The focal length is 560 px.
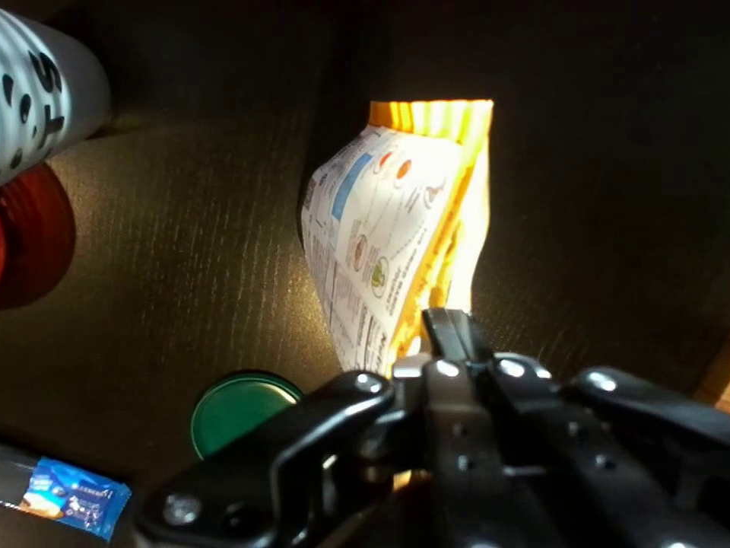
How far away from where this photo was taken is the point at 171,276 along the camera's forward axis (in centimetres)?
35.7

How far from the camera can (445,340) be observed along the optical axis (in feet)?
0.474

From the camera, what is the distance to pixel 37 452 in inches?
15.50

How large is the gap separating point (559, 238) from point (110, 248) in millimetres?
288

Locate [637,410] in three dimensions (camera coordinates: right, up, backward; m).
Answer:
(0.054, -0.027, -0.112)

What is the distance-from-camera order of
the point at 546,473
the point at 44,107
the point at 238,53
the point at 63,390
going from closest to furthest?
1. the point at 546,473
2. the point at 44,107
3. the point at 238,53
4. the point at 63,390

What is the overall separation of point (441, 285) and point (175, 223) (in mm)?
222

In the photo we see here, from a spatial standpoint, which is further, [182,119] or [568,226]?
[568,226]

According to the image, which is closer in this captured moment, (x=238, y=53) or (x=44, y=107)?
(x=44, y=107)

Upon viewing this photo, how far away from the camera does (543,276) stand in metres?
0.376

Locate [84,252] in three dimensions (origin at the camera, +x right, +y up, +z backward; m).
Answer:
(-0.177, 0.014, -0.347)

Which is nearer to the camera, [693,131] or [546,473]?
[546,473]

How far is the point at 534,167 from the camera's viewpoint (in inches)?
13.83

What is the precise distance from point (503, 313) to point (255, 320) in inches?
6.60

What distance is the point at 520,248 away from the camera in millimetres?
369

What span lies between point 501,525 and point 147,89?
0.316m

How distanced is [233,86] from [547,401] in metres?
0.275

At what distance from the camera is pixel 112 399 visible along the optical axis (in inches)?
15.11

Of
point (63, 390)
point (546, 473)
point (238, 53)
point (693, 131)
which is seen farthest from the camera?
point (63, 390)

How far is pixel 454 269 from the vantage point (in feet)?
0.590

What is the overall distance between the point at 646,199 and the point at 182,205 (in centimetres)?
29.4

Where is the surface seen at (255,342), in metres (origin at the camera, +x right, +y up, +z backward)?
(-0.074, -0.047, -0.377)

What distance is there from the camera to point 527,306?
38.3 centimetres
